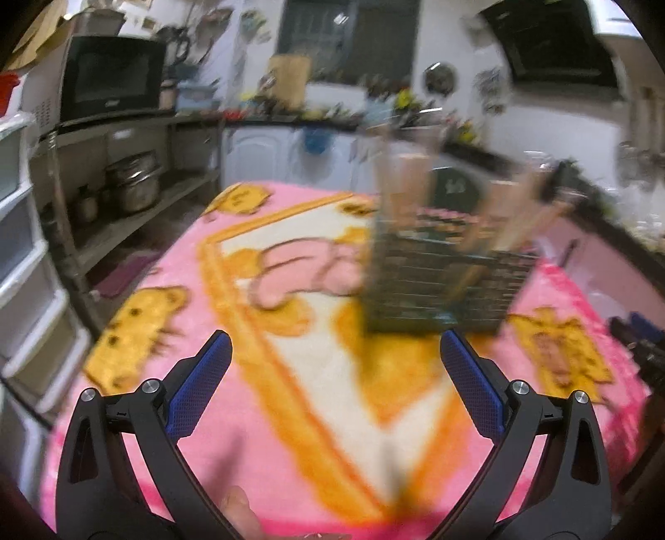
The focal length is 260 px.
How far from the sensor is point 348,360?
21.9 centimetres

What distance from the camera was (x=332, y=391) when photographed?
0.625 ft

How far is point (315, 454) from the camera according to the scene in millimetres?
142

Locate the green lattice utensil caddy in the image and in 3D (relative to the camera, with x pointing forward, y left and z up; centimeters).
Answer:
(444, 286), at (22.2, -10.5, -2.1)

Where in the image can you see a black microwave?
(109, 77)

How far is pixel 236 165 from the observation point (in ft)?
4.74

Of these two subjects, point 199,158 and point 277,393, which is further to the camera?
point 199,158

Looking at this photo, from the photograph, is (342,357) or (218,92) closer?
(342,357)

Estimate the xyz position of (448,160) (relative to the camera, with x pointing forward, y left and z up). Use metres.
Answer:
(1.140, -0.594, 0.530)

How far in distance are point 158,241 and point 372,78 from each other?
1912mm

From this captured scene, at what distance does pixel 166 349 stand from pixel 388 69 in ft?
7.53

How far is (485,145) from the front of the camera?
4.908 ft

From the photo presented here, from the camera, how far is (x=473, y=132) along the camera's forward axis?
155.3 cm

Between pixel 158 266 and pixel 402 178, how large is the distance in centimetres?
32.6

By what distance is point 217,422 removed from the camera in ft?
0.49

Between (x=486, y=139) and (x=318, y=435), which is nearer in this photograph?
(x=318, y=435)

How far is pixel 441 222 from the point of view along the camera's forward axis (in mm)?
263

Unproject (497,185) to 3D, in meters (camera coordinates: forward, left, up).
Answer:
(0.139, -0.110, 0.052)

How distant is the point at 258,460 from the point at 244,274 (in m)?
0.22

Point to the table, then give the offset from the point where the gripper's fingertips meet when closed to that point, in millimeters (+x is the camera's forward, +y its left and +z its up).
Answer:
(291, 414), offset (37, 31, -78)
